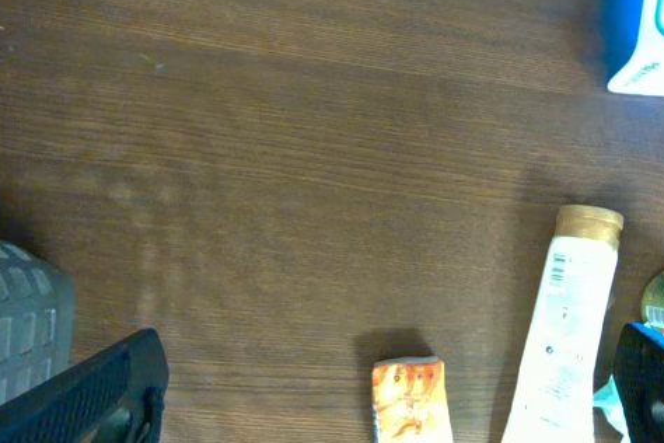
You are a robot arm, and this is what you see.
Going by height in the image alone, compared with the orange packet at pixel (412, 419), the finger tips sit higher.
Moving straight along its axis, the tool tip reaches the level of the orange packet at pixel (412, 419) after 14.9 cm.
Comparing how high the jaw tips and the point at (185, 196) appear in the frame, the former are lower.
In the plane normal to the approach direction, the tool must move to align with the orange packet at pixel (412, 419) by 1.4 cm to the right and 21.8 cm down.
